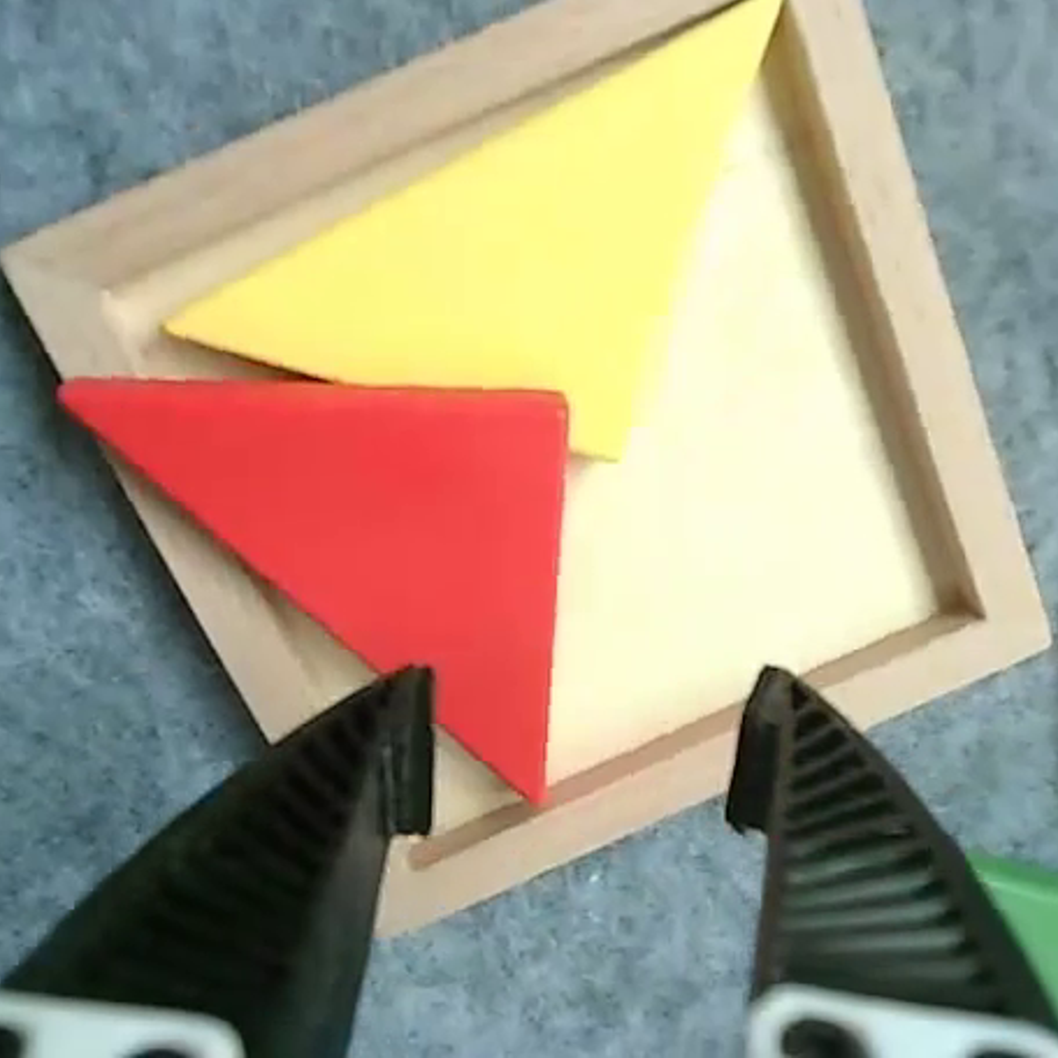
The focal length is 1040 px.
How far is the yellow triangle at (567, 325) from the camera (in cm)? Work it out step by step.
True size ≈ 4.7 cm
Edges: (466, 147), (629, 434)
Size in the image = √((629 − 466)² + (434 − 147)²) = 330 px
Distance from the camera = focal length × true size / size in the image = 1040 × 4.7 / 330 = 14.8 cm
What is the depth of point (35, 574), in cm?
16.3
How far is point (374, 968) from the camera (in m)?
0.185
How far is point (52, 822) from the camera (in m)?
0.173
